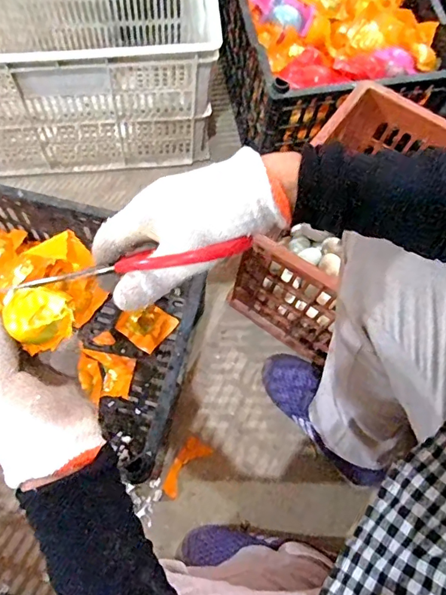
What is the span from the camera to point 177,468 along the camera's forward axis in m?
0.681

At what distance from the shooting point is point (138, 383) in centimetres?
71.8

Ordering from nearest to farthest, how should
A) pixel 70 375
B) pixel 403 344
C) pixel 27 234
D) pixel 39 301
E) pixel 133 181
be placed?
pixel 39 301 → pixel 70 375 → pixel 403 344 → pixel 27 234 → pixel 133 181

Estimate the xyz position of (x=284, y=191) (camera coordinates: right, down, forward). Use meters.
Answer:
(0.036, -0.064, 0.285)

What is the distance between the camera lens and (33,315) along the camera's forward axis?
0.297m

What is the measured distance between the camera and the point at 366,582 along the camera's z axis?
0.358 metres

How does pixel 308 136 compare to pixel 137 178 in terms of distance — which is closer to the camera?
pixel 308 136

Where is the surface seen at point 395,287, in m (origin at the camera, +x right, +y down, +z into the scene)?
(0.130, -0.007, 0.362)

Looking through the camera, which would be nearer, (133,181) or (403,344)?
(403,344)

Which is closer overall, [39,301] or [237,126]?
[39,301]

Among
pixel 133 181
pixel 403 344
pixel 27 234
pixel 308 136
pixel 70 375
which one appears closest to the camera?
pixel 70 375

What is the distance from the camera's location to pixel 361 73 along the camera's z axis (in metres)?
0.725

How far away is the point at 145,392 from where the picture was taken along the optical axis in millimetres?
716

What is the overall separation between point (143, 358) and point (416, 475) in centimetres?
46.2

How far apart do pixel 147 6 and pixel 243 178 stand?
78.3cm

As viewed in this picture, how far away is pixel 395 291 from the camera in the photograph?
36.4 cm

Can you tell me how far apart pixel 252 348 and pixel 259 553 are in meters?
0.319

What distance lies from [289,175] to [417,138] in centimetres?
47.7

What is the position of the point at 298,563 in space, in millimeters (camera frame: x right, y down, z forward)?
(90, 325, 552)

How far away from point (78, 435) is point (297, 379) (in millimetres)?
476

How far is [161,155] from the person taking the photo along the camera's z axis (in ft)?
2.863

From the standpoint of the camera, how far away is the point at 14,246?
0.638 meters

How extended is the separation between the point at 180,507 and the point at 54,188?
605mm
